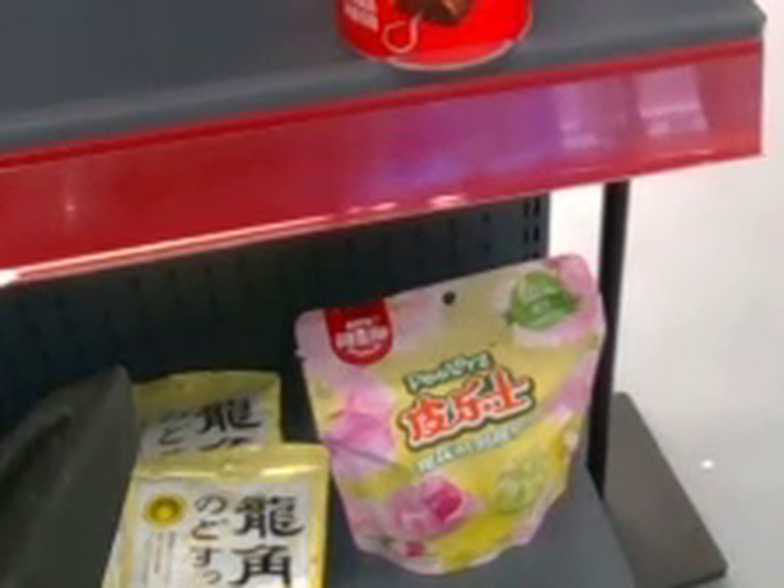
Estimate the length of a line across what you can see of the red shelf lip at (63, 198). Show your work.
True size ≈ 3.8 cm
Edge pixels: (55, 148), (75, 269)
Apparent size = sqrt((75 - 55)^2 + (269 - 148)^2) = 123 px
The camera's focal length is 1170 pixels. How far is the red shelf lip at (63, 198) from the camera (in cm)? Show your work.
Depth = focal length * true size / apparent size = 1170 * 3.8 / 123 = 36.1 cm
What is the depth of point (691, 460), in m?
1.56
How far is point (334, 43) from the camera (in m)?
0.40
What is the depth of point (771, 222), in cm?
184.1
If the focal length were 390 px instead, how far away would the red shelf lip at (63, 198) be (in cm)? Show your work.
Depth = focal length * true size / apparent size = 390 * 3.8 / 123 = 12.0 cm
